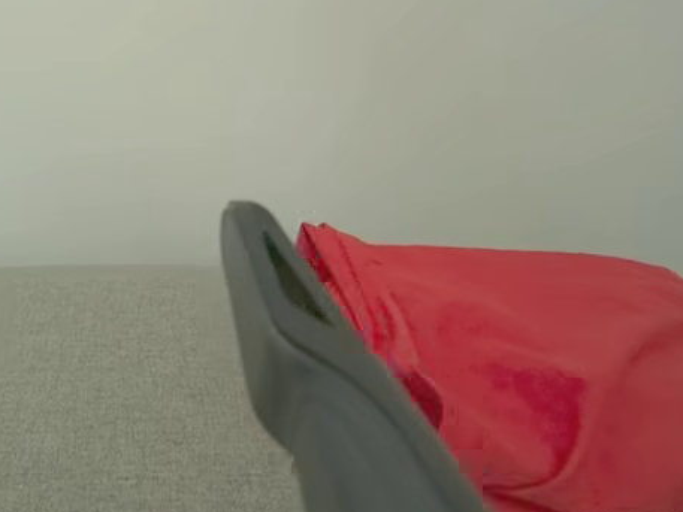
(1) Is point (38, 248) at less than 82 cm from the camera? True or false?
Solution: True
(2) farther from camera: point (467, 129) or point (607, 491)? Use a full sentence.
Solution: Comparing point (607, 491) and point (467, 129), the more distant object is point (467, 129).
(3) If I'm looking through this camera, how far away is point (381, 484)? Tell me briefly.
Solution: The z-distance from the camera to point (381, 484) is 7.7 cm.
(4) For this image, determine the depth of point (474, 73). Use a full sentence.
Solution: The distance from the camera to point (474, 73) comes out to 55.4 cm.
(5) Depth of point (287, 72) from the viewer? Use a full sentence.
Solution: Relative to the camera, point (287, 72) sits at a depth of 52.1 cm.
